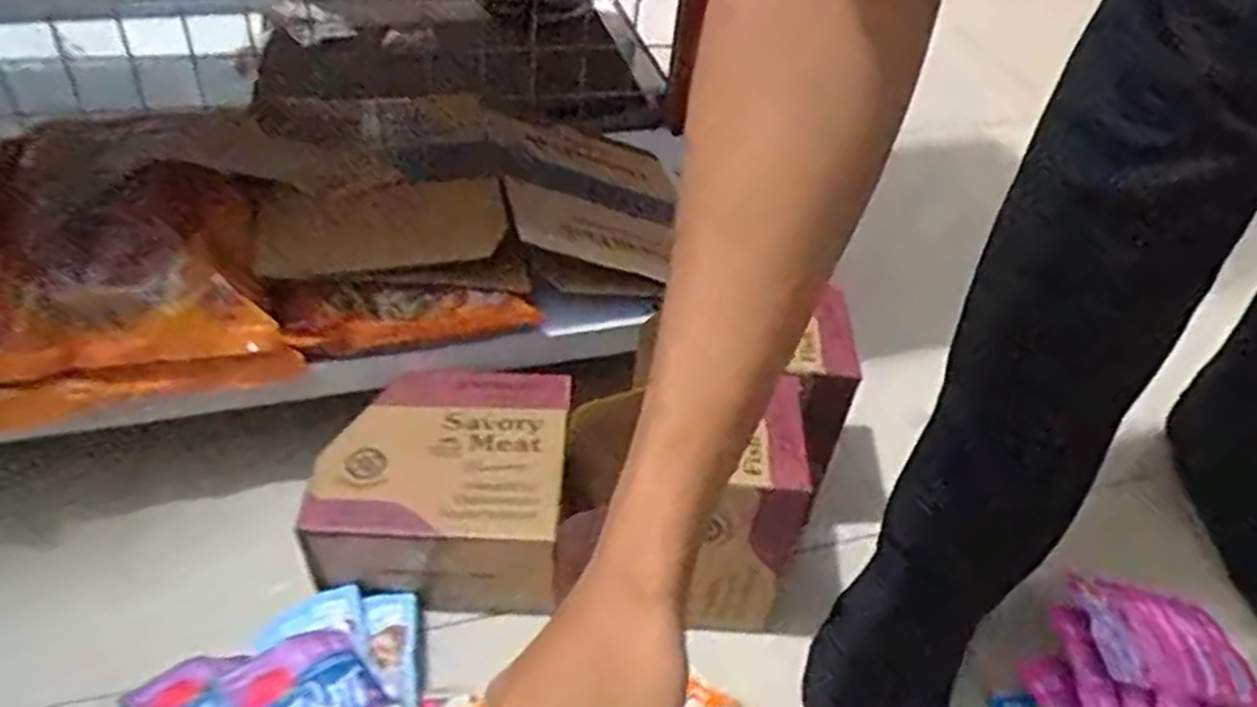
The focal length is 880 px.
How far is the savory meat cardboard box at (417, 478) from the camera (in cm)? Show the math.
Edges: (301, 503), (561, 503)
Physical size ≈ 19.9 cm
Apparent size = 561 - 301 = 260 px
Distance = focal length · physical size / apparent size = 880 · 19.9 / 260 = 67.4 cm
